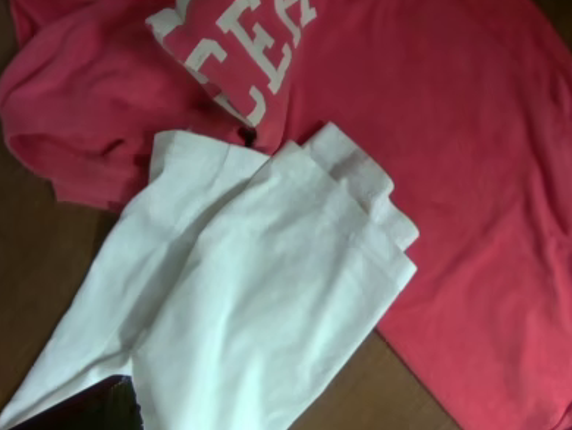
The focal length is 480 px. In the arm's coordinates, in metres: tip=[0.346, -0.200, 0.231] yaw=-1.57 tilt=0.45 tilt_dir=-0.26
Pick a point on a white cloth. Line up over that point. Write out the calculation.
White cloth: at (253, 269)
Spot straight below the gripper: (317, 284)
Gap right in the image ≈ -0.041 m
Gap up in the image ≈ 0.010 m
Image right, in the arm's axes = (cos(yaw), sin(yaw)) = (cos(-1.57), sin(-1.57)) = (0.001, -1.000)
Image up, in the arm's axes = (-sin(yaw), cos(yaw)) = (1.000, 0.001)
Move = gap right · image right + gap up · image up = -0.041 · (0.001, -1.000) + 0.010 · (1.000, 0.001) = (0.010, 0.041) m
Goal = tip + move = (0.346, -0.200) + (0.010, 0.041) = (0.356, -0.159) m
Distance to move = √(0.010² + 0.041²) = 0.042 m
Lined up already (within 0.02 m)? 0.042 ≥ 0.02, so no
